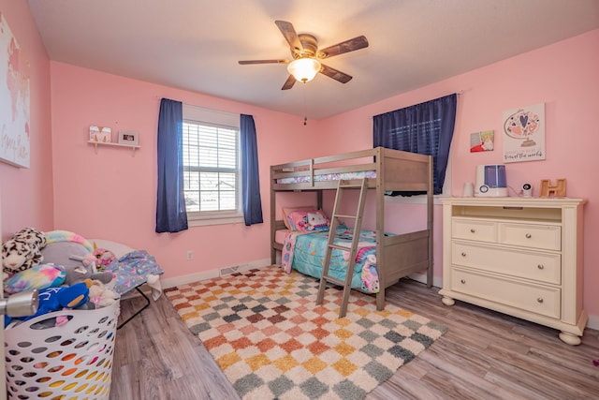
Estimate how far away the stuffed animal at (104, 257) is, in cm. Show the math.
Edges: (94, 242), (102, 271)
Actual span ≈ 25.6 cm
Span in pixels = √((102 − 94)² + (271 − 242)²) = 30 px
Focal length ≈ 270 px
Depth = focal length × actual span / span in pixels = 270 × 25.6 / 30 = 230.4 cm
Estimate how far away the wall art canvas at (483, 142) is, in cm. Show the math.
Edges: (469, 141), (494, 141)
Actual span ≈ 24.8 cm
Span in pixels = 494 − 469 = 25 px
Depth = focal length × actual span / span in pixels = 270 × 24.8 / 25 = 267.8 cm
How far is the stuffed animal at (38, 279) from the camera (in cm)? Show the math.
Edges: (3, 283), (65, 272)
Actual span ≈ 29.3 cm
Span in pixels = √((65 − 3)² + (283 − 272)²) = 63 px
Depth = focal length × actual span / span in pixels = 270 × 29.3 / 63 = 125.6 cm
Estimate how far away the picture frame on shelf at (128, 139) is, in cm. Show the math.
Edges: (117, 138), (138, 138)
Actual span ≈ 22.2 cm
Span in pixels = 138 − 117 = 21 px
Depth = focal length × actual span / span in pixels = 270 × 22.2 / 21 = 285.4 cm
